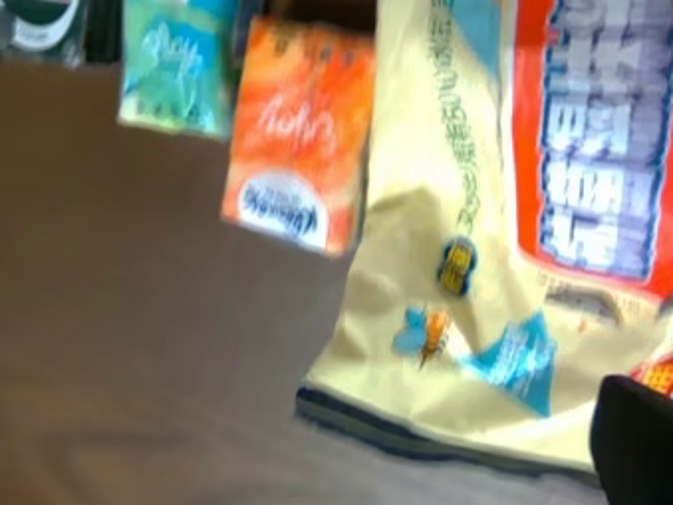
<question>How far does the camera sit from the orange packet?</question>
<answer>21.0 centimetres</answer>
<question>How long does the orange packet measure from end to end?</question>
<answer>7.0 centimetres</answer>
